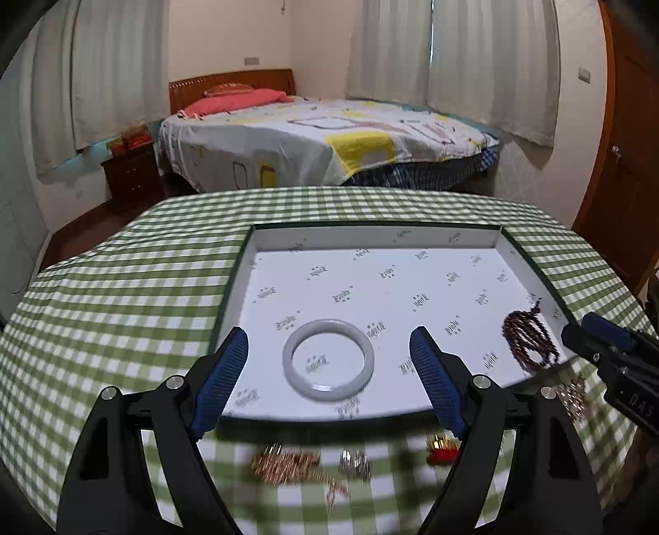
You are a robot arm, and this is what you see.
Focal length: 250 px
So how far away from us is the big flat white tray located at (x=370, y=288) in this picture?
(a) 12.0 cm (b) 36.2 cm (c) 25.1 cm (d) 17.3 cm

c

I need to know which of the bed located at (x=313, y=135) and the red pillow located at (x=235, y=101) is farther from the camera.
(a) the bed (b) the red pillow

b

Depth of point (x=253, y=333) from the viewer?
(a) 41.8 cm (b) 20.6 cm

b

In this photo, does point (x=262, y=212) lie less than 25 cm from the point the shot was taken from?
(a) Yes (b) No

b

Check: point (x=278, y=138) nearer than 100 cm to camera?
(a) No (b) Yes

b

